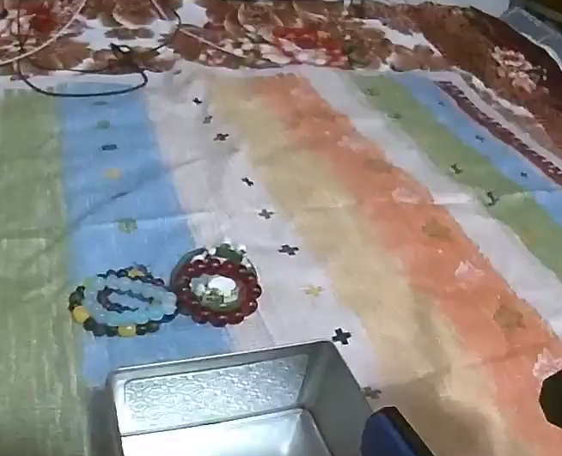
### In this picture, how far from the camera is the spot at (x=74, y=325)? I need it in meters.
0.378 m

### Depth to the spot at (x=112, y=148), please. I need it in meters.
0.613 m

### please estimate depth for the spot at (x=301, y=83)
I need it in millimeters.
880 mm

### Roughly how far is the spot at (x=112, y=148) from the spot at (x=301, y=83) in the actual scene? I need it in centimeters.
38.9 cm

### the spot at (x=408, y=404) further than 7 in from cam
yes

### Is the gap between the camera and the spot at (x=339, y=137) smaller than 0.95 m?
yes

